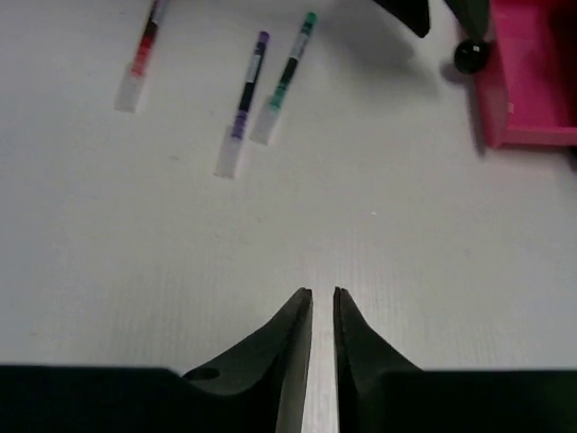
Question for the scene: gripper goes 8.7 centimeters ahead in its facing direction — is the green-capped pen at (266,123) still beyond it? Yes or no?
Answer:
yes
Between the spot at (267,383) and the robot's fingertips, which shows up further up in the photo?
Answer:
the robot's fingertips
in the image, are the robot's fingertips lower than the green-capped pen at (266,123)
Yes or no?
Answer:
yes
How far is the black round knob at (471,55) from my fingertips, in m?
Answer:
0.30
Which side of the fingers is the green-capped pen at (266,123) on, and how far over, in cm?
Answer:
5 left
